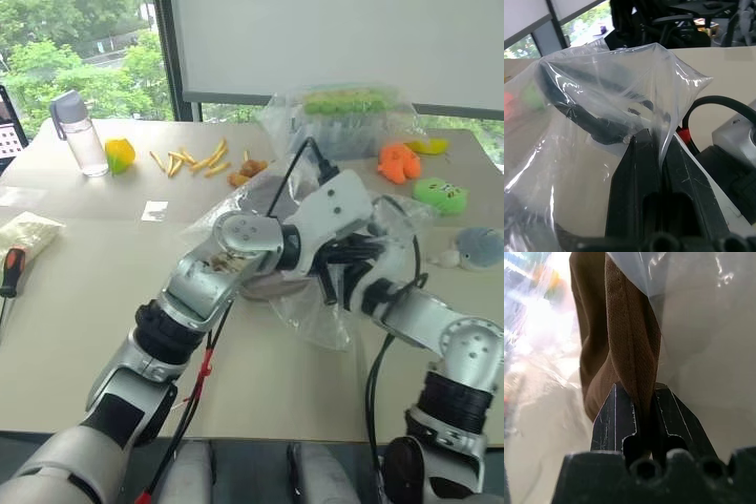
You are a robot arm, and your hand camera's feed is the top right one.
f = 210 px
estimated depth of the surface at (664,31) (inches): 47.2
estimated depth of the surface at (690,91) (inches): 3.8
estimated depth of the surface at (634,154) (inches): 2.6
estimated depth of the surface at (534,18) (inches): 35.9
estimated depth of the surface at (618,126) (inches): 4.0
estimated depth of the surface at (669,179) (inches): 2.4
